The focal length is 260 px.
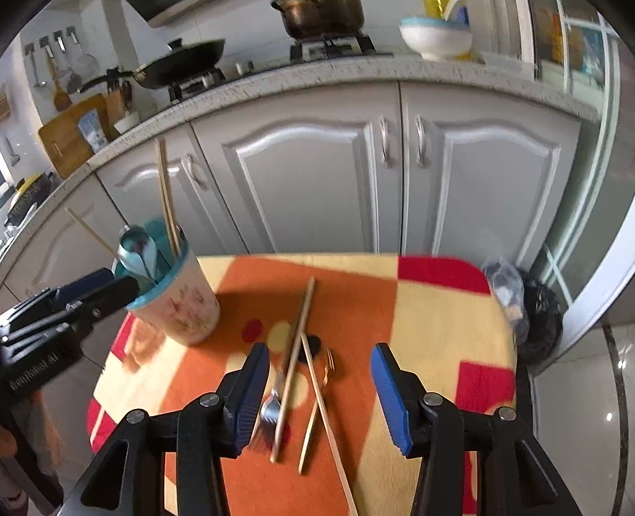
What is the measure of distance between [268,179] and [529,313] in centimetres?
76.6

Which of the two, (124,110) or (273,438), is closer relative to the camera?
(273,438)

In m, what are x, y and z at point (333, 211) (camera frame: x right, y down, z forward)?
(0.039, -0.112, 0.622)

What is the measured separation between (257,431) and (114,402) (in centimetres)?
25.2

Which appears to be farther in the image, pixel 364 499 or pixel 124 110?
pixel 124 110

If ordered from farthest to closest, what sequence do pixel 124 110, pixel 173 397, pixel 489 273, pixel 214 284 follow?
pixel 124 110 → pixel 489 273 → pixel 214 284 → pixel 173 397

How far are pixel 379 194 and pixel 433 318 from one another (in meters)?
0.356

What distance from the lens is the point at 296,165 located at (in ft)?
1.781

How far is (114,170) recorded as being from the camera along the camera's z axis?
577 millimetres

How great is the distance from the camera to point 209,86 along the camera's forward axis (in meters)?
0.499

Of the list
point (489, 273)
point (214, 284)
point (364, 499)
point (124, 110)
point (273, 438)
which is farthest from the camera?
point (124, 110)

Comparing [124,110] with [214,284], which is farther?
[124,110]

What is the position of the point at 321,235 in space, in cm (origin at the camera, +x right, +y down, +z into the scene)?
(1.1, -5.8, 68.5)

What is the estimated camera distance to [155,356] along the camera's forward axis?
30.9 centimetres

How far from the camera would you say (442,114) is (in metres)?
0.399

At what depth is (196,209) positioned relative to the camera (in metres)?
0.668

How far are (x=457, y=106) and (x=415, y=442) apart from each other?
525 mm

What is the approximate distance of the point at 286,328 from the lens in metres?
0.310

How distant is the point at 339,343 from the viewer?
0.282 metres

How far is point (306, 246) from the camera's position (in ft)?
2.371

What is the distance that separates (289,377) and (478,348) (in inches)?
8.51

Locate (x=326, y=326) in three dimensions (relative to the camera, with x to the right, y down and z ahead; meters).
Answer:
(0.011, 0.081, 0.301)

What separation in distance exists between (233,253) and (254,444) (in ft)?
2.107
